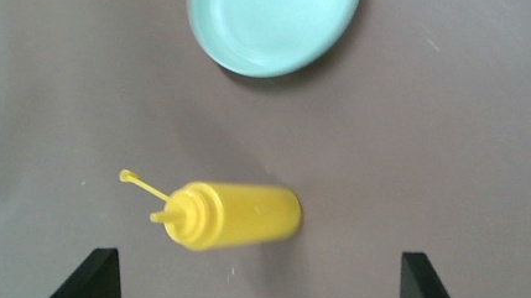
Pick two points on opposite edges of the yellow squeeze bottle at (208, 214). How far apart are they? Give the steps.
Actual size ≈ 4.7 cm
Endpoints: (205, 249), (212, 182)
Size in pixels = sqrt((212 - 205)^2 + (249 - 182)^2) = 67 px
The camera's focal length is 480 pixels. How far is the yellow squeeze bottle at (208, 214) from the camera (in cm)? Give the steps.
Depth = focal length * actual size / size in pixels = 480 * 4.7 / 67 = 33.7 cm
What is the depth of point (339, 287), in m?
0.430
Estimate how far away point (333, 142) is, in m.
0.460
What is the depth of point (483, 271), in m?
0.383
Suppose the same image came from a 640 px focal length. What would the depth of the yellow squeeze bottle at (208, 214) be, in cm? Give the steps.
Depth = focal length * actual size / size in pixels = 640 * 4.7 / 67 = 44.9 cm
